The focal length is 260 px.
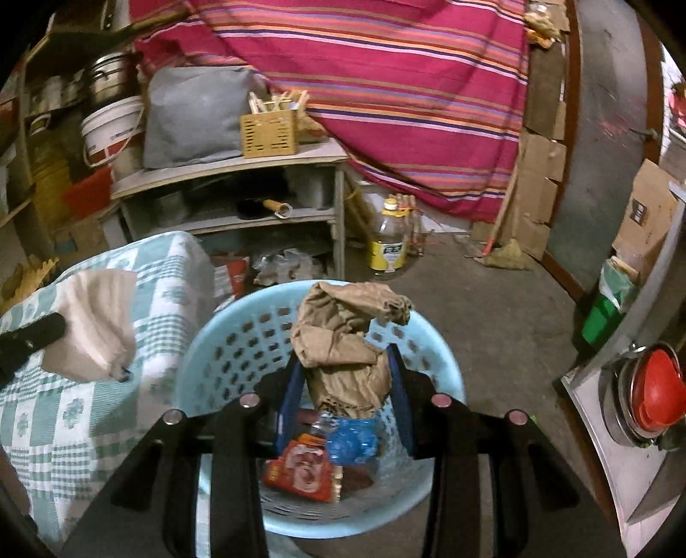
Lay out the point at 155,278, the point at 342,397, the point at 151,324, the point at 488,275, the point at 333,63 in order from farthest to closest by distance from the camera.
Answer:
the point at 488,275 → the point at 333,63 → the point at 155,278 → the point at 151,324 → the point at 342,397

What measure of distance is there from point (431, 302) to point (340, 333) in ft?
3.228

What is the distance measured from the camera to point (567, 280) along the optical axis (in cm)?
104.9

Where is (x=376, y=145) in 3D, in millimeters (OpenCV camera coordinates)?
(132, -559, 980)

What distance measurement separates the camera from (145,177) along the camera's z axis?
67.9cm

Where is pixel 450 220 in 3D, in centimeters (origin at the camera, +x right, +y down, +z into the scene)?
(60.4, -34.4, 138.2)

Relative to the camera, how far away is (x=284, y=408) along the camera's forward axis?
0.076 m

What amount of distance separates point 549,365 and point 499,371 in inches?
10.00

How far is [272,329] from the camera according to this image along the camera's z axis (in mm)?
302

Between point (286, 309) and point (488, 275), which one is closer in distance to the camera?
point (286, 309)

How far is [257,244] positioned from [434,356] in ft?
2.975

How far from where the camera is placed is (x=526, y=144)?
41.44 inches

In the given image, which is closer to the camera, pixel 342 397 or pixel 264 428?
pixel 264 428

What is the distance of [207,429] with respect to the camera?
6.4cm

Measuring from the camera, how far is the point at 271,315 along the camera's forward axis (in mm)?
293

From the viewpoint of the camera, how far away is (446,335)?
899mm

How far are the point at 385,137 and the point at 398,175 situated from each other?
20.4 cm
